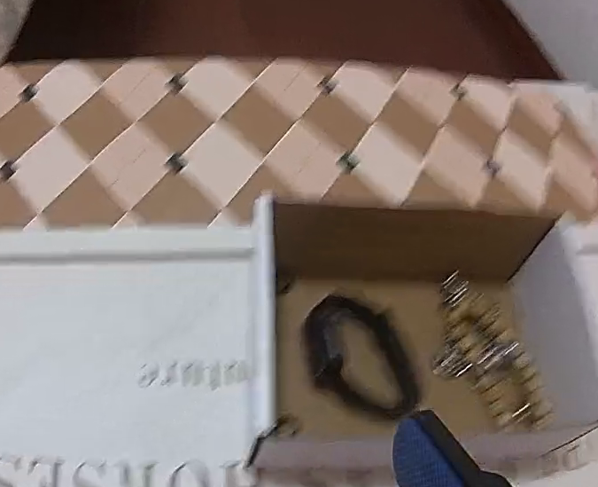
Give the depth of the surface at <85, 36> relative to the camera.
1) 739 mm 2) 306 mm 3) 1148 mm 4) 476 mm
3) 1148 mm
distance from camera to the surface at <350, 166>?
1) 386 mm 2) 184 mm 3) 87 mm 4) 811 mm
1) 386 mm
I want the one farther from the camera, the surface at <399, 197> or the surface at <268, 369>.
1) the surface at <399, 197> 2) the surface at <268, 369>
1) the surface at <399, 197>
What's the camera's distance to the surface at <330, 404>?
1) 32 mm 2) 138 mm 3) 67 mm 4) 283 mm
4) 283 mm
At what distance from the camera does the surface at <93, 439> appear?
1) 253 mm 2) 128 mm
1) 253 mm
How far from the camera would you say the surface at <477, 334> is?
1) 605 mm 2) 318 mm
2) 318 mm
